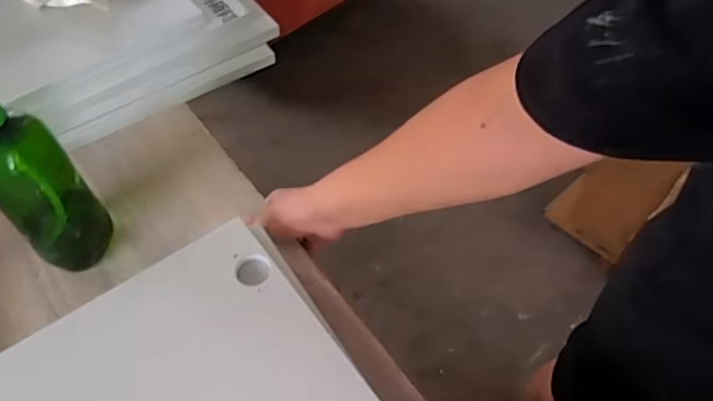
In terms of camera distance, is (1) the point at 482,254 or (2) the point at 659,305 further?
(1) the point at 482,254

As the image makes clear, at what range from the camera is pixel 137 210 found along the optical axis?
633 millimetres

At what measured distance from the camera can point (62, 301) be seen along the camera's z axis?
55.7 cm

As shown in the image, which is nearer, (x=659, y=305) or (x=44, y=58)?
(x=659, y=305)

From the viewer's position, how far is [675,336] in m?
0.506

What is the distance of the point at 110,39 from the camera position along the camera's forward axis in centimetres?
70.6

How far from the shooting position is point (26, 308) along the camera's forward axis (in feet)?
1.810

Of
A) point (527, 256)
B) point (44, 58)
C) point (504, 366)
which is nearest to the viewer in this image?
point (44, 58)

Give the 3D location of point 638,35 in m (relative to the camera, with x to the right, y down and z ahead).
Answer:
(0.129, -0.076, 0.264)

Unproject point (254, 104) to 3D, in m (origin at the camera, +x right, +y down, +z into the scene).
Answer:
(-0.328, -0.302, 1.651)

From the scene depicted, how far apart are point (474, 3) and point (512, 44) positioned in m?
0.194

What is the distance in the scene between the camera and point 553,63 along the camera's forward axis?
322 mm

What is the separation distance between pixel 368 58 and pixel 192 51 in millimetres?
1109

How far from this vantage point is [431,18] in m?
1.824

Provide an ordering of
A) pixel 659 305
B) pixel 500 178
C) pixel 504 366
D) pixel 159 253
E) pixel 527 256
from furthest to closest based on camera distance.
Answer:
pixel 527 256 > pixel 504 366 > pixel 159 253 > pixel 659 305 > pixel 500 178

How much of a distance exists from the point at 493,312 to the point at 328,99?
862 millimetres

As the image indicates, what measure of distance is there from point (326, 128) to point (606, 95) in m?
1.425

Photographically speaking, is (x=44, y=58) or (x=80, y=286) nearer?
(x=80, y=286)

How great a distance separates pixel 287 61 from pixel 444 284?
0.896m

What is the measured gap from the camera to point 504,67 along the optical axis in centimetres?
40.4

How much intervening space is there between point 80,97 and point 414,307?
0.875m

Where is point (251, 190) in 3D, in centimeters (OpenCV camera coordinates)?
(-13.4, -1.2, 65.2)

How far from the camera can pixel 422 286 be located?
130.1cm
